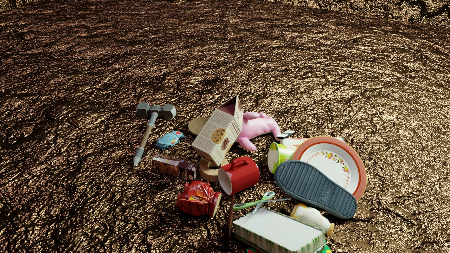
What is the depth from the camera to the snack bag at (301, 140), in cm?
111.2
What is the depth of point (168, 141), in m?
1.115
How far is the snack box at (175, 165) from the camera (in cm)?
99.2
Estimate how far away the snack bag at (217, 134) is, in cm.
100.4
